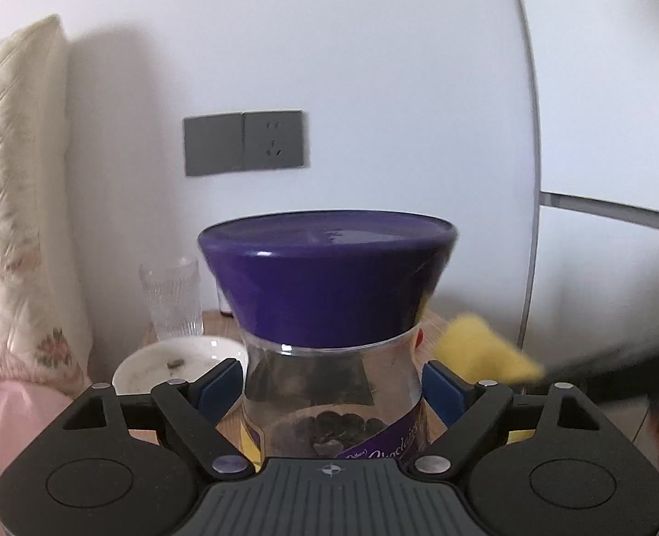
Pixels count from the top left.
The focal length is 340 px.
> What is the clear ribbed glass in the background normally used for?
Holding drinks
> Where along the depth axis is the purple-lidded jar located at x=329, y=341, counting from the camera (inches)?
4.0 inches
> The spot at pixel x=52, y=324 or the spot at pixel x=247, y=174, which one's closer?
the spot at pixel x=52, y=324
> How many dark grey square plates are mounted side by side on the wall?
Two plates
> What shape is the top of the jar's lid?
The top of the lid is round.
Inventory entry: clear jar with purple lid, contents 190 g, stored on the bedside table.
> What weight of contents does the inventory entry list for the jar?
The entry lists the contents as 190 g.
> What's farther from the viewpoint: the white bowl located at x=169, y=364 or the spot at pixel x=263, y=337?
the white bowl located at x=169, y=364
